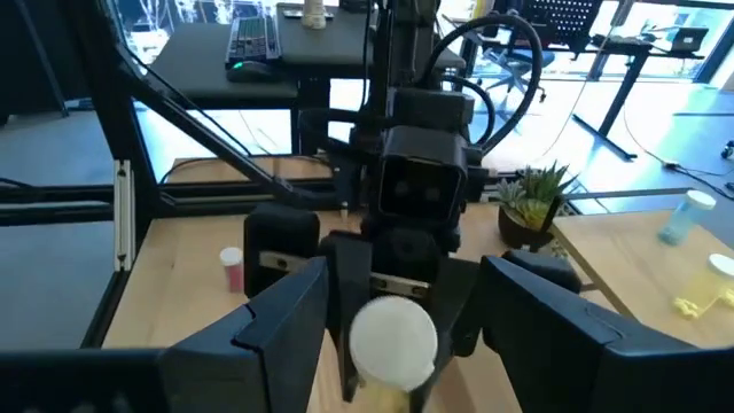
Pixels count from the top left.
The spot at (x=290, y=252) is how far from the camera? approximately 22.5 cm
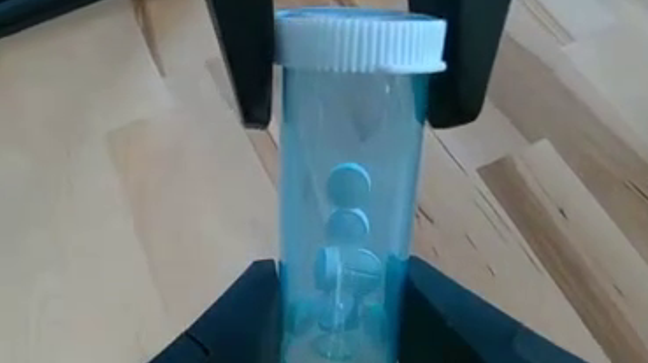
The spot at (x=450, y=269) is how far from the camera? approximately 28.3 cm
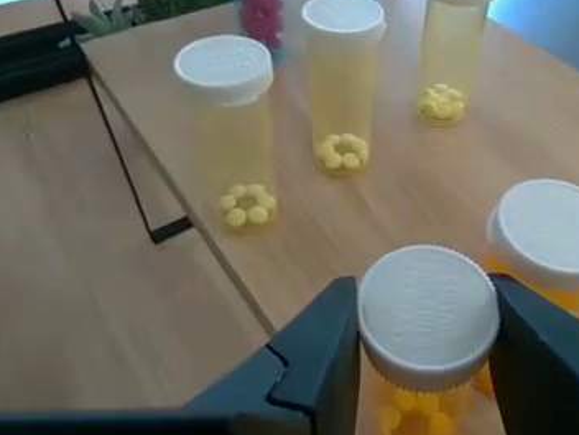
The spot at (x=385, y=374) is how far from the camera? approximately 9.3 cm
